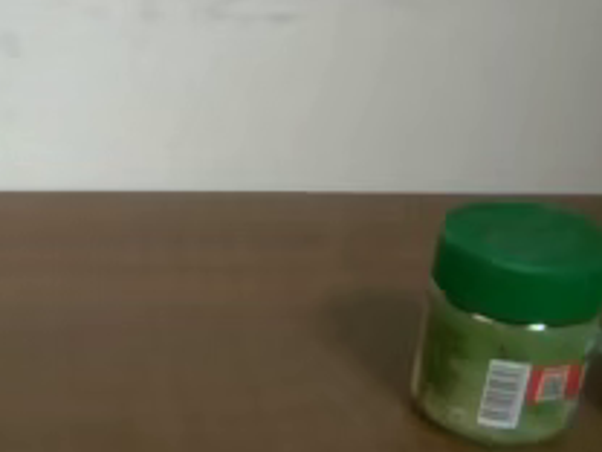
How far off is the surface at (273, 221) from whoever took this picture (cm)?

59.9 centimetres

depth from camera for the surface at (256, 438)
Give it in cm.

39.9 centimetres

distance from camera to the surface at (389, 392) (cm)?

43.9 centimetres

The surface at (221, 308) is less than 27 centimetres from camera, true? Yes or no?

No

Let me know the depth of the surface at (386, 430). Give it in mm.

413 millimetres

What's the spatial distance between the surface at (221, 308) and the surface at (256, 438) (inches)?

4.3 inches

